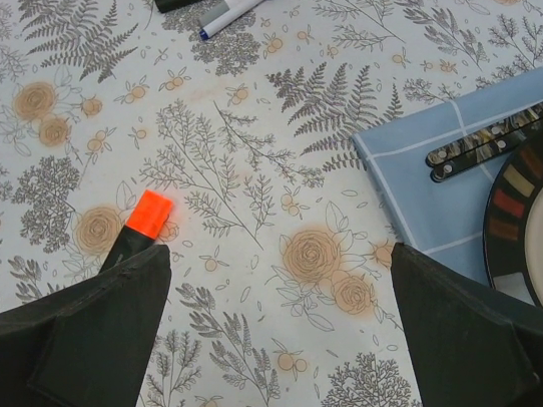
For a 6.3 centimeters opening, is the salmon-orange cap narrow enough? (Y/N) Y
